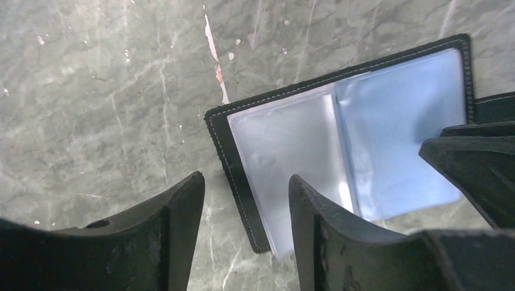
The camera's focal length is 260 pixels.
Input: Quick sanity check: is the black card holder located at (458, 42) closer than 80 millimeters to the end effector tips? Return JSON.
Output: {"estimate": false}
